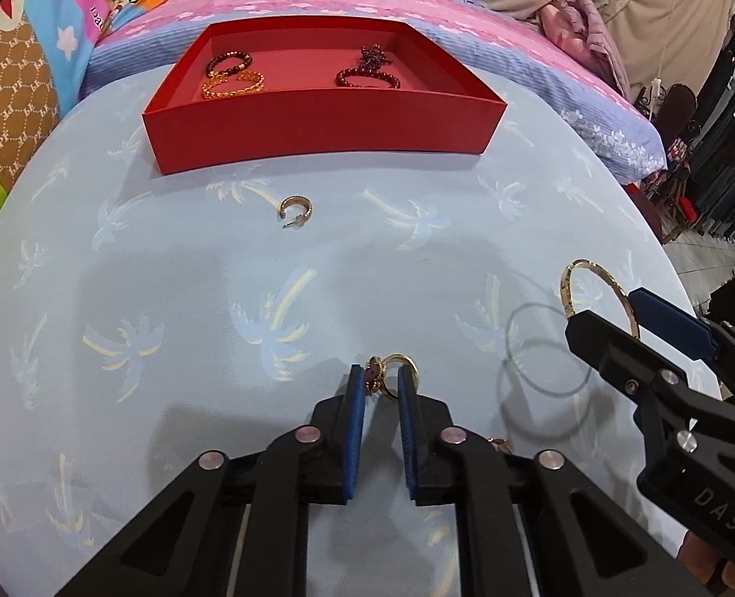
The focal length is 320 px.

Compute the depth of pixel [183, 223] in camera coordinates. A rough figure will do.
15 cm.

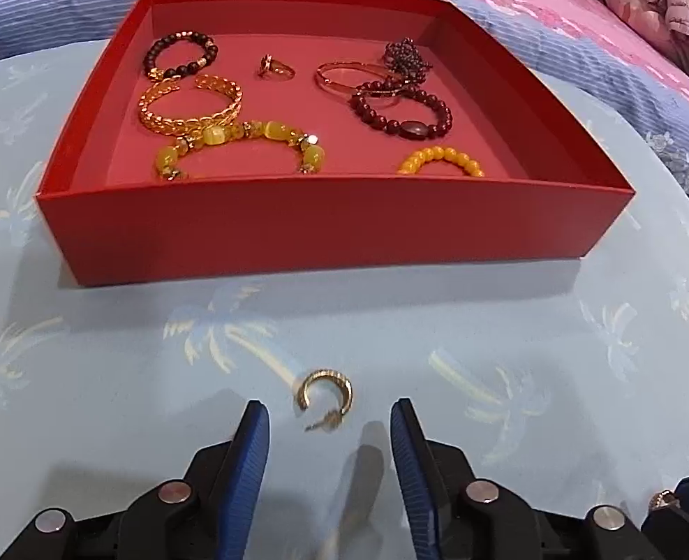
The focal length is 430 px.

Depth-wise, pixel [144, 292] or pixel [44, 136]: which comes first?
Pixel [144, 292], by the look of it.

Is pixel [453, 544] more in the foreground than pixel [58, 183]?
yes

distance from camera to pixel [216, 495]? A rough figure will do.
I'd estimate 8 cm.

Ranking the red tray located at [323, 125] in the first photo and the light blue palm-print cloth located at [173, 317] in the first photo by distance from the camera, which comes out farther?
It's the red tray.

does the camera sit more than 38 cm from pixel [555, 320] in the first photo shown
no

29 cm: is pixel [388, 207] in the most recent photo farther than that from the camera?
no

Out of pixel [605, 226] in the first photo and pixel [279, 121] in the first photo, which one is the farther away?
pixel [605, 226] in the first photo

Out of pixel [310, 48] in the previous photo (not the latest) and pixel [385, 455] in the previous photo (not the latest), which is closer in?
Pixel [385, 455] in the previous photo (not the latest) is nearer the lens.

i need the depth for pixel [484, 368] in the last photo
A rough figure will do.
That's 16 cm.

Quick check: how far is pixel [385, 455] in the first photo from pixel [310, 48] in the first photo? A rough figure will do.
I get 41 cm.

